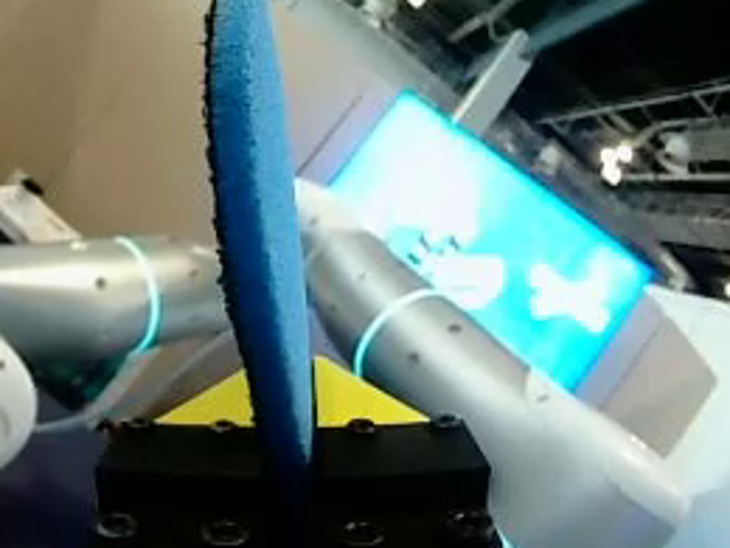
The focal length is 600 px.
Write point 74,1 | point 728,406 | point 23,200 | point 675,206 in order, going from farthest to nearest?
point 675,206 > point 728,406 > point 74,1 > point 23,200

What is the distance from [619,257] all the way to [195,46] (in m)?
1.81

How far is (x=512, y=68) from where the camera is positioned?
6.93 meters

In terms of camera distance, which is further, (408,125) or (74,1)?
(74,1)

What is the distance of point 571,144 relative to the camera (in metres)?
8.39

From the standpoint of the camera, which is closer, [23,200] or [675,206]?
[23,200]

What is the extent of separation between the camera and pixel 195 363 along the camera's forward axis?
7.346 feet

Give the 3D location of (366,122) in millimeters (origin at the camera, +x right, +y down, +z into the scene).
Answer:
(9, -590, 2272)

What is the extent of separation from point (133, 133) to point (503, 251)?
151.2 centimetres

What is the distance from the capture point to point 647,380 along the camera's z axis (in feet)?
7.98

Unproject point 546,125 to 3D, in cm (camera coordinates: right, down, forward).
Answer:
(272.4, -209.4, 835.7)

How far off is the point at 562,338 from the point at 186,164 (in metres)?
1.54

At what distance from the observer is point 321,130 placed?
7.422 feet

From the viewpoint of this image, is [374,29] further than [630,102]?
Yes

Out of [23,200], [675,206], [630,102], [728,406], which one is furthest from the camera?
[675,206]

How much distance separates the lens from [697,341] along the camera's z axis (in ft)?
9.94

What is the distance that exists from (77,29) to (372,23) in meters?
6.78

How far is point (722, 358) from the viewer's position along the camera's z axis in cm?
281.2

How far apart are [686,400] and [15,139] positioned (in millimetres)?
3301

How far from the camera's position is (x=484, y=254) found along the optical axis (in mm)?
1844

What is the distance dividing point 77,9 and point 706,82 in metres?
6.20

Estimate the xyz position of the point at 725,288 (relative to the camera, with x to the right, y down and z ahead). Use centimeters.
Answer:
(587.5, 56.6, 848.1)

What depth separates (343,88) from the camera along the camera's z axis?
7.416 feet
